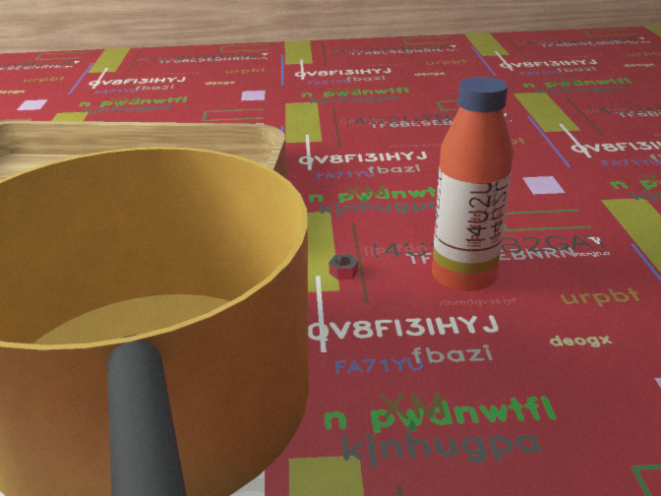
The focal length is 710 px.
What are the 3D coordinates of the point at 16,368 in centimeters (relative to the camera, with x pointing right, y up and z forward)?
(-12.9, -4.9, 28.5)

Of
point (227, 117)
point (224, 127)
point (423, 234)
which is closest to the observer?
point (423, 234)

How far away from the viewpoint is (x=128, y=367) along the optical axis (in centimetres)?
26.2

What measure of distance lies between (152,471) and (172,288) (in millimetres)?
301

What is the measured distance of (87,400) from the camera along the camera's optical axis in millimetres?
293

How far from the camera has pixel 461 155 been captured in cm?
45.8

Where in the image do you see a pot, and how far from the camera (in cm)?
(114,281), 48.4 cm

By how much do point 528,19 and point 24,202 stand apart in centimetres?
87.3

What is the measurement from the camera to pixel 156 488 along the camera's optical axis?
198mm

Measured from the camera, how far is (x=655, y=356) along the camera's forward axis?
445 mm

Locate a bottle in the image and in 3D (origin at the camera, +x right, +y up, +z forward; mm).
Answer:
(473, 188), at (93, 39, 465)

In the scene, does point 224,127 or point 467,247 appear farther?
point 224,127

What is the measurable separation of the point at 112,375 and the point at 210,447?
0.281 ft

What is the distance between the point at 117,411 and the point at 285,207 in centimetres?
19.2

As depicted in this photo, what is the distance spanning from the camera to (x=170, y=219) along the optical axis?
0.47 metres

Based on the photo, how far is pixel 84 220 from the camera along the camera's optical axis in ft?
1.49

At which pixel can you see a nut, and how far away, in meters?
(343,267), 0.517 meters

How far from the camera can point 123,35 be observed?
1050 millimetres

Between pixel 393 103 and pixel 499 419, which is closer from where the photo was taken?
pixel 499 419

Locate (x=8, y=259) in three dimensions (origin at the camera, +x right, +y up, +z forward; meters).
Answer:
(-0.196, -0.007, 0.423)
